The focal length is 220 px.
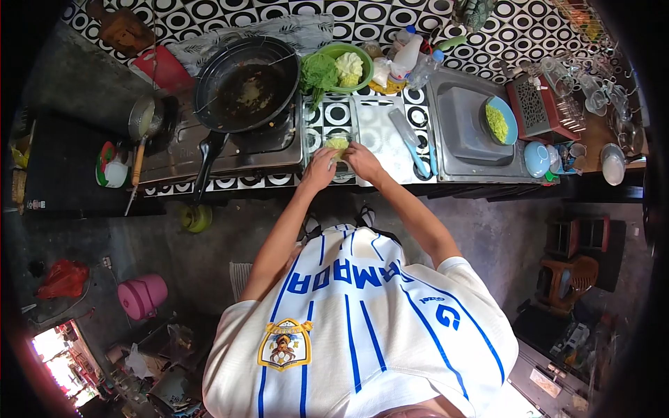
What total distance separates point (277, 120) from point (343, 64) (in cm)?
31.8

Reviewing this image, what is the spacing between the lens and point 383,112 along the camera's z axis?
70.1 centimetres

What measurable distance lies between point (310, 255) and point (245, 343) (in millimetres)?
241

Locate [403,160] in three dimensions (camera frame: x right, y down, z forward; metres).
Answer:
(0.244, -0.145, 0.709)

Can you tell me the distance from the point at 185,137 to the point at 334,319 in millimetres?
989

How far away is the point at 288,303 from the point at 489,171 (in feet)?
3.001

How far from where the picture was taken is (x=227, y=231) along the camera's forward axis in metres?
1.563

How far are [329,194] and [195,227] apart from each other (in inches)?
39.81

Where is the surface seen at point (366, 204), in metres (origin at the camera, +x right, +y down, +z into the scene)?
(0.238, 0.017, 1.530)

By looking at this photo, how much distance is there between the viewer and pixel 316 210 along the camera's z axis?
1.517 m

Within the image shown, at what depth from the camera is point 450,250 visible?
1.245 ft

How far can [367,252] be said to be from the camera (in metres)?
0.418

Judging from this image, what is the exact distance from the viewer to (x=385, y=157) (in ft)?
2.326

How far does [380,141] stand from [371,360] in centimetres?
66.1

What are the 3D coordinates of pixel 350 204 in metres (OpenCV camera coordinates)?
(0.121, 0.018, 1.533)

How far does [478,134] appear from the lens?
69.3cm

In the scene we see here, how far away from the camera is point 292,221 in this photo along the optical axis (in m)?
0.500

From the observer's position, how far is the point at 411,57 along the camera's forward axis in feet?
1.740
